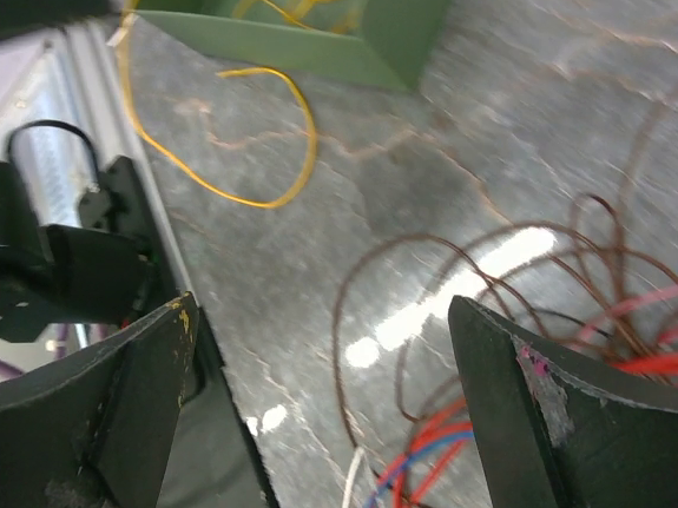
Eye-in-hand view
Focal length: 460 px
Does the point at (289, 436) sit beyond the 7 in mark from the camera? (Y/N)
Y
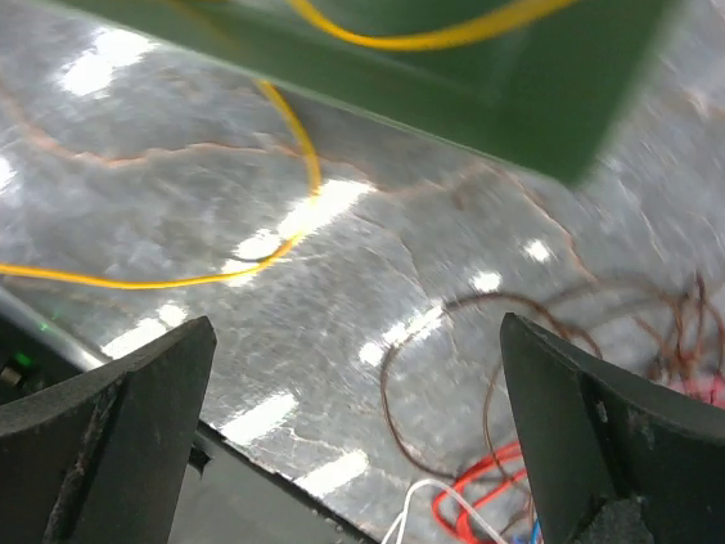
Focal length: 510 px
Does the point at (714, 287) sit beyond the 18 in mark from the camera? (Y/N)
N
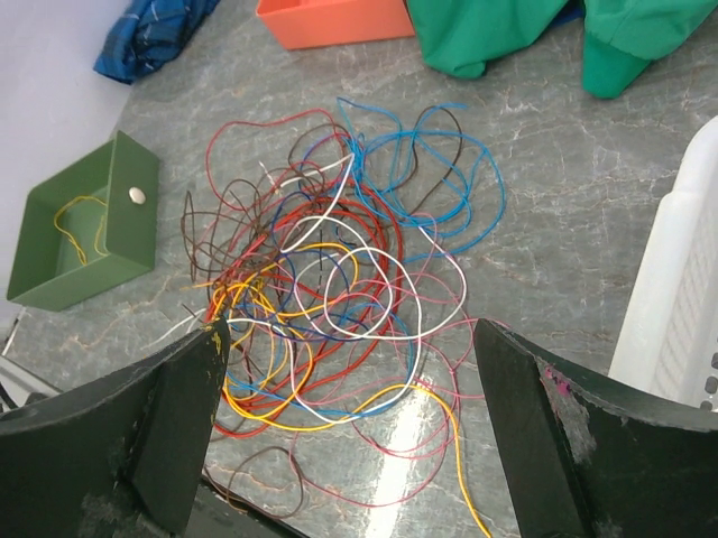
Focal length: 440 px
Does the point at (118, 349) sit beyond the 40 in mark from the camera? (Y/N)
N
